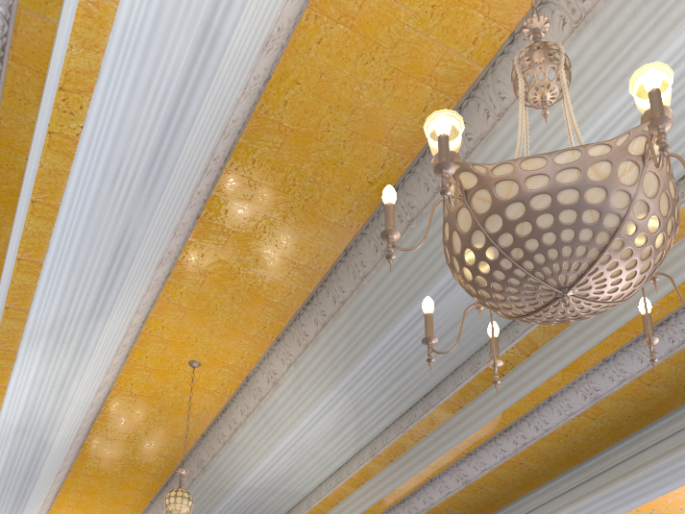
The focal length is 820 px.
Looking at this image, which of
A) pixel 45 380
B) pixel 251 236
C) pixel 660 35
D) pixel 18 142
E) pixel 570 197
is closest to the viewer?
pixel 570 197

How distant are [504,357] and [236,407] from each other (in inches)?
109

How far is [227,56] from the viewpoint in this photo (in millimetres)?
3887

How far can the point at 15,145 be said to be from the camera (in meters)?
3.49

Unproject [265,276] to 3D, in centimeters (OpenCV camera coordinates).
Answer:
(-51, 14, 567)

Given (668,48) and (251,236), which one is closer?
(668,48)

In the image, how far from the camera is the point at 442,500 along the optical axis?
18.6 feet

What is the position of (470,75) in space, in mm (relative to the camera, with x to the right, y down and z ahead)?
(637, -854, 4477)

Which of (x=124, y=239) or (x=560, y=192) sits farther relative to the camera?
(x=124, y=239)

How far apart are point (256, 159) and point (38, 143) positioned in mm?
1431

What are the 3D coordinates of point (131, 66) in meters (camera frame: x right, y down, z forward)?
(-0.86, -0.74, 3.82)

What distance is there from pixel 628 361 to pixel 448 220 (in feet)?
7.62

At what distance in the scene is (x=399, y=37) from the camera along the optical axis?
434cm

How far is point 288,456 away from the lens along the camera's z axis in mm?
6599

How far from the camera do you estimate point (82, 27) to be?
334cm

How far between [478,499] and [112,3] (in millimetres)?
3869

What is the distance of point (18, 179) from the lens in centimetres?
362

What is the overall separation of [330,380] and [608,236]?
145 inches

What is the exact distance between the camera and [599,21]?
393 cm

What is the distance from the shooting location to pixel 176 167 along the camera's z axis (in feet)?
14.2

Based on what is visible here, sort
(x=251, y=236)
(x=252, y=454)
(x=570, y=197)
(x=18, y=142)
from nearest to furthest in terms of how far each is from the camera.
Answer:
1. (x=570, y=197)
2. (x=18, y=142)
3. (x=251, y=236)
4. (x=252, y=454)

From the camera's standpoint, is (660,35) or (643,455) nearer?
(660,35)

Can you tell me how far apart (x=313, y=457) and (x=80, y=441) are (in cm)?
227
